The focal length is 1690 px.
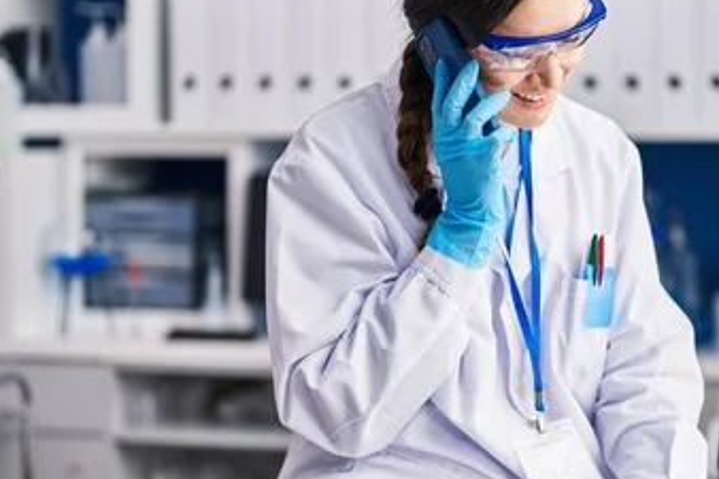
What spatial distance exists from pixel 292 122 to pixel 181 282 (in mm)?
448

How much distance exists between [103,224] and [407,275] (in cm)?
193

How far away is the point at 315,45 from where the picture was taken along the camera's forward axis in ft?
11.2

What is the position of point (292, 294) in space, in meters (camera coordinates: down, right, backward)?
(0.06, -0.07, -1.81)

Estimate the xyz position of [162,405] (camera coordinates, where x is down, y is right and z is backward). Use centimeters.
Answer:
(34, -40, -347)

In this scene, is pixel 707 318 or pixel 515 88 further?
pixel 707 318

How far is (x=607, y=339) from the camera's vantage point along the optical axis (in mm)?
1945

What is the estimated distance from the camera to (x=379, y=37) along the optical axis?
11.0 feet

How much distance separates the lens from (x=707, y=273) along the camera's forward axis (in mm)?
3523

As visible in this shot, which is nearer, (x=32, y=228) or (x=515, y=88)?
(x=515, y=88)

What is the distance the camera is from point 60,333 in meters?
3.56

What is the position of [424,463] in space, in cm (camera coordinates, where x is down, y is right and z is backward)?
(24, 7, -182)

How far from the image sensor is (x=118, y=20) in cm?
386

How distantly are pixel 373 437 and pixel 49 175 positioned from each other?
6.49ft

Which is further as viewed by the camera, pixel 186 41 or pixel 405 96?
pixel 186 41

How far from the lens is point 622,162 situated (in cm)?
202

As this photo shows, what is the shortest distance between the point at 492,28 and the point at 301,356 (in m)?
0.40

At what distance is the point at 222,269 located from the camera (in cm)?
366

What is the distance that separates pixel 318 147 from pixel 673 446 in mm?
508

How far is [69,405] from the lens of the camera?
336cm

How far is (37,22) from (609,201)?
2104 millimetres
